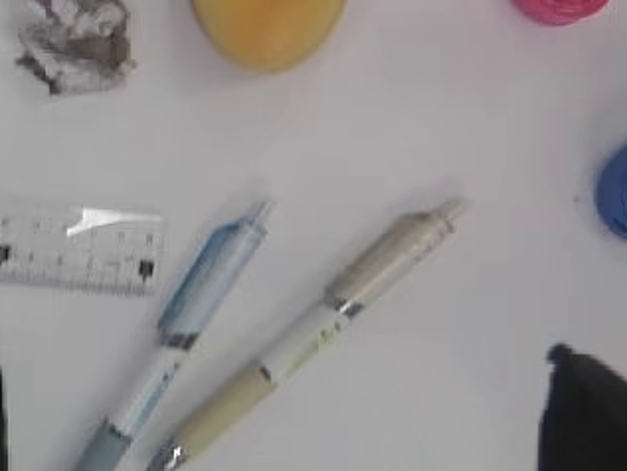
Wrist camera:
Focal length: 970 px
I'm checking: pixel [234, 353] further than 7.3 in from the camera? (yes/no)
yes

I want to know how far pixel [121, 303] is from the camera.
13.5 in from the camera.

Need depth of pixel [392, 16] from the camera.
Approximately 14.1 in.

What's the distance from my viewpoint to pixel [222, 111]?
Looks like 13.7 in.

